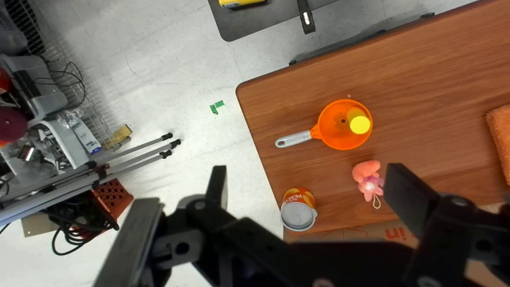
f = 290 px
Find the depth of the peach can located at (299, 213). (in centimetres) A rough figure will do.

Approximately 56 centimetres.

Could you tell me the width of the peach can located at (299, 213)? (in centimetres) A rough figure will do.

About 7 centimetres.

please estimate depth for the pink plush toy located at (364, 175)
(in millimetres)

Estimated at 538 millimetres.

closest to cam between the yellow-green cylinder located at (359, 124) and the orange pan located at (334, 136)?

The yellow-green cylinder is closer to the camera.

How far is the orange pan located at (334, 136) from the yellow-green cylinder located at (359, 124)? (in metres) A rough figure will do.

Close to 0.09 metres.

